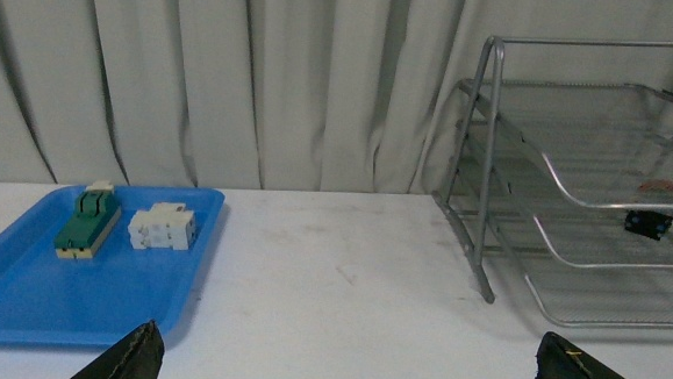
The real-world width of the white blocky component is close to 84 millimetres.
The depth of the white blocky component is 600 millimetres.
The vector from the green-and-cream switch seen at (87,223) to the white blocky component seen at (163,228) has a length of 103 millimetres.
